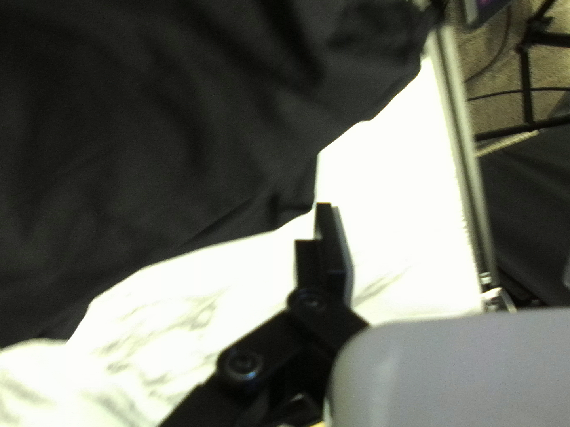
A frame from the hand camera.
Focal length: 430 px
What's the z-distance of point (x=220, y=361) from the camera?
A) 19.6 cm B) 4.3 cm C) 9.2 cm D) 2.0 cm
C) 9.2 cm
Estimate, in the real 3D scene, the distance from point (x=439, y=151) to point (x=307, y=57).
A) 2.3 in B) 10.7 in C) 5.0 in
C) 5.0 in
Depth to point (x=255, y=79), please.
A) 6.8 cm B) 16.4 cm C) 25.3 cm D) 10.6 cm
C) 25.3 cm
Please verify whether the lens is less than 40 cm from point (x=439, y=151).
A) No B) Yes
B) Yes
